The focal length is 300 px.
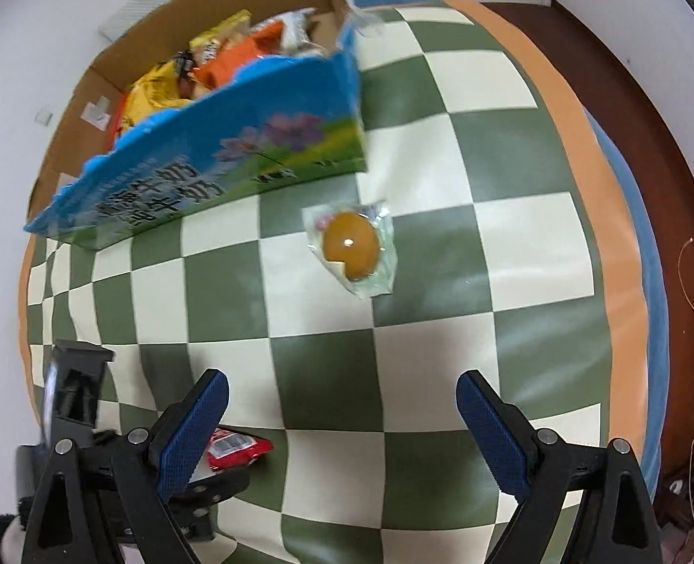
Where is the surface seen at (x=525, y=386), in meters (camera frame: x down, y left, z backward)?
(0.066, -0.114, -0.158)

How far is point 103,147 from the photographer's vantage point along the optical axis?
10.37 inches

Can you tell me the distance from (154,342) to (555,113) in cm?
40.6

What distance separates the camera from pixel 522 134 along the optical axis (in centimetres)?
17.7

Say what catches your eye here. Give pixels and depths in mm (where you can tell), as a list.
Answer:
- blue cardboard box [227,163]: 176 mm
- red packet [239,448]: 185 mm
- clear-wrapped brown egg snack [351,248]

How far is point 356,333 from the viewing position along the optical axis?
0.196 m

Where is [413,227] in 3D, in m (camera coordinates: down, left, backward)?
(-0.037, -0.045, -0.196)

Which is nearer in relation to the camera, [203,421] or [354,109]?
[203,421]

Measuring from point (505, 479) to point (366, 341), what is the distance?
135mm

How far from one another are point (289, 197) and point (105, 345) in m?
0.274

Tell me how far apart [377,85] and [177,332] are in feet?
0.906

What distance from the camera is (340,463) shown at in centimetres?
18.5

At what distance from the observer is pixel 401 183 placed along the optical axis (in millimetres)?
201

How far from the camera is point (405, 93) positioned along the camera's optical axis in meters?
0.206

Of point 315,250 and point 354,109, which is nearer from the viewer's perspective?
point 354,109

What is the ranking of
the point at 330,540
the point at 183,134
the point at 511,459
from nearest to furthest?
the point at 511,459
the point at 183,134
the point at 330,540

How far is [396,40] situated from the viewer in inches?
8.53

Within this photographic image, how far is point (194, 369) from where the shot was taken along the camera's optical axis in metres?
0.226
